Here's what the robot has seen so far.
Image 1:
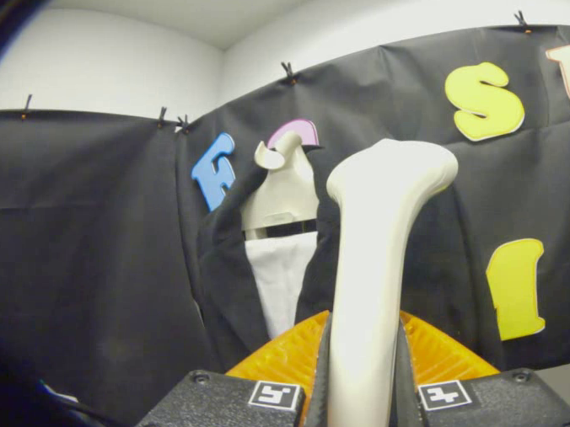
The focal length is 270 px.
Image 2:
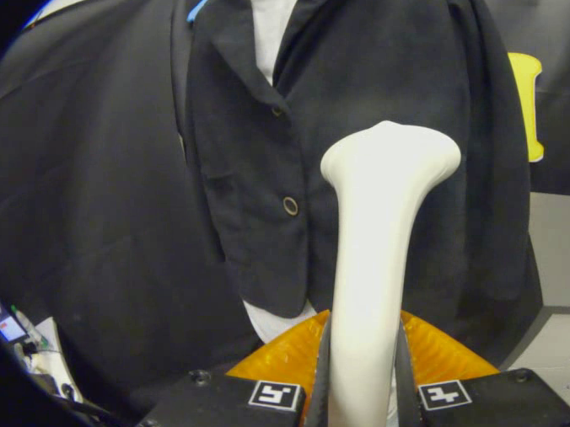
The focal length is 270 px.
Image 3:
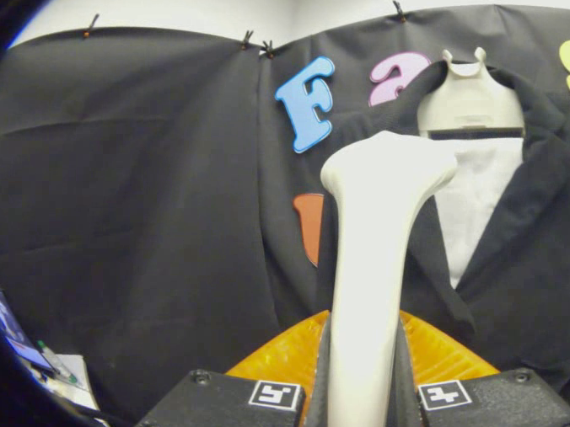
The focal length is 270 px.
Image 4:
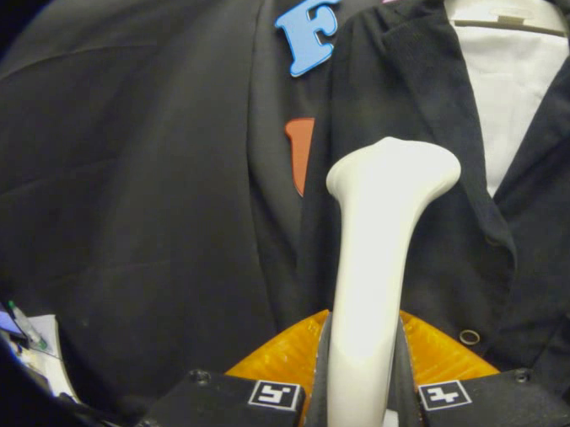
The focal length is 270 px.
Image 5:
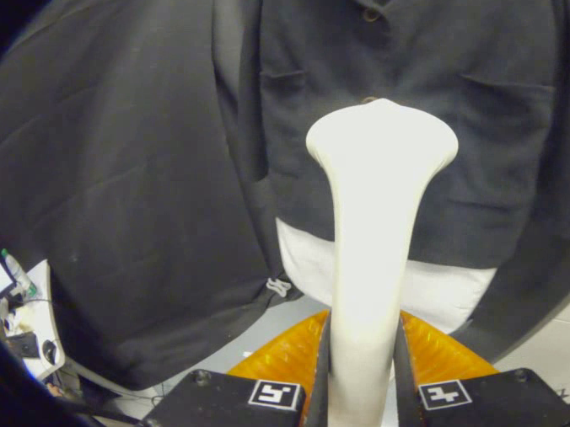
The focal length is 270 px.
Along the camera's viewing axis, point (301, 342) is 110 mm out.
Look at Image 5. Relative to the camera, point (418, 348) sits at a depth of 92 mm.
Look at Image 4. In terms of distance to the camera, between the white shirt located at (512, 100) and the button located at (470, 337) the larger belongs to the button.
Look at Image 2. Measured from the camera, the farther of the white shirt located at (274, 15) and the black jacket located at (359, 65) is the white shirt.
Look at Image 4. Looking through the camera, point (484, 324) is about 176 mm away.
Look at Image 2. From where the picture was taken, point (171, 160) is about 959 mm away.
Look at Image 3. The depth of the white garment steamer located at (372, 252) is 122 mm.
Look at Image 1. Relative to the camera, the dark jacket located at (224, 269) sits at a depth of 346 mm.
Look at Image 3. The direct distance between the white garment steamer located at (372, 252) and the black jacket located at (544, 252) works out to 222 mm.
